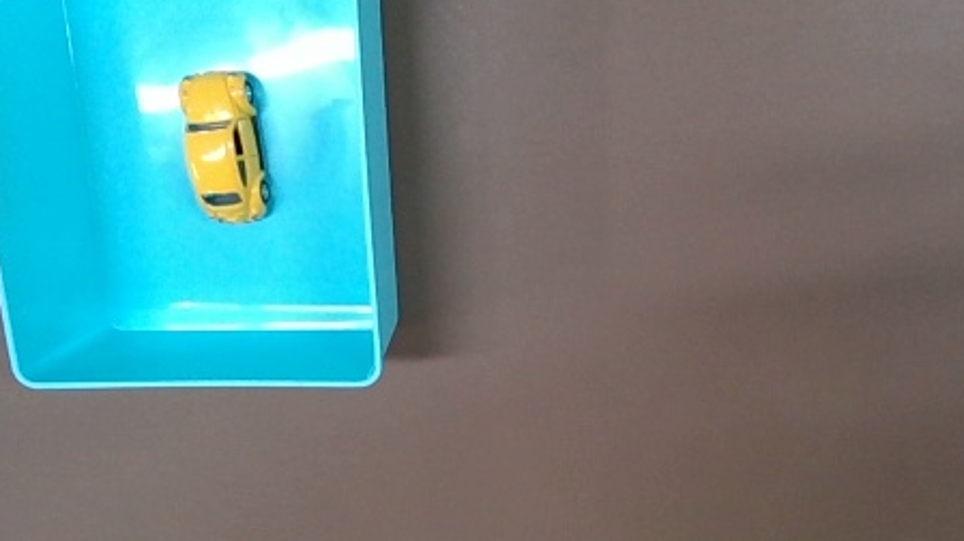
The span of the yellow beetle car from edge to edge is 4.9 cm.
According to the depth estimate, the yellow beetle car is 56.4 cm from the camera.
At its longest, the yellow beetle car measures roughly 10.2 cm.
